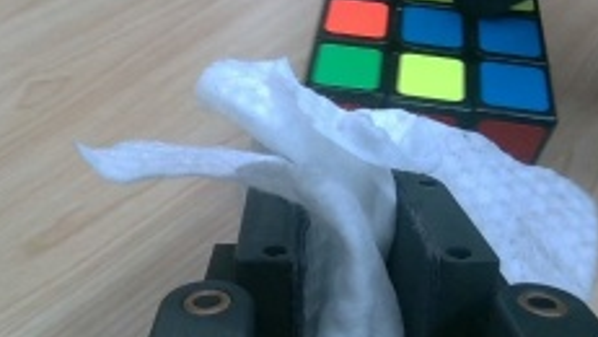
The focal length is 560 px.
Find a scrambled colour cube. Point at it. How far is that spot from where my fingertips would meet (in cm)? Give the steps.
Where the fingertips would meet: pixel (337, 234), depth ≈ 11.4 cm
Scrambled colour cube: pixel (433, 53), depth ≈ 13.2 cm
Forward = object depth - fingertip depth = 13.2 - 11.4 = 1.8 cm
Right of the fingertips ≈ 2.4 cm
Down from the fingertips ≈ -4.1 cm
Distance = √(forward² + right² + down²) = √(1.8² + 2.4² + (-4.1)²) = 5.1 cm
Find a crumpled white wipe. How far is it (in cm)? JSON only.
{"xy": [311, 130], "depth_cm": 9.1}
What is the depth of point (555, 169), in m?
0.186
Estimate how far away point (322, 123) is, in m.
0.092
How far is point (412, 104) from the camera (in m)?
0.123
